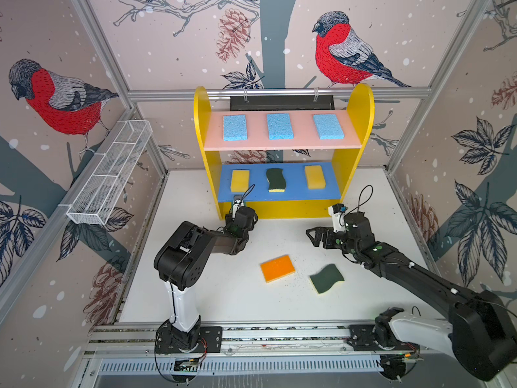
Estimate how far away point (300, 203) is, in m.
1.073
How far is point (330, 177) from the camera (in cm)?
100.0
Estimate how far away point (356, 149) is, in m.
0.750
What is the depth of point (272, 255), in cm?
92.6
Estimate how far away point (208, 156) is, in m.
0.758
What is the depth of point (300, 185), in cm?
96.3
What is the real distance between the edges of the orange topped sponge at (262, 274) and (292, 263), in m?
0.117
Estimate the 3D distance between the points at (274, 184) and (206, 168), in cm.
28.5
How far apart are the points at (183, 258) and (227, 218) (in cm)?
39.3
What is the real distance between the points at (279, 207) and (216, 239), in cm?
52.3
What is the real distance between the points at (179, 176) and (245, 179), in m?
0.455
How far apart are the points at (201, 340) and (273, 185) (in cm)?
57.5
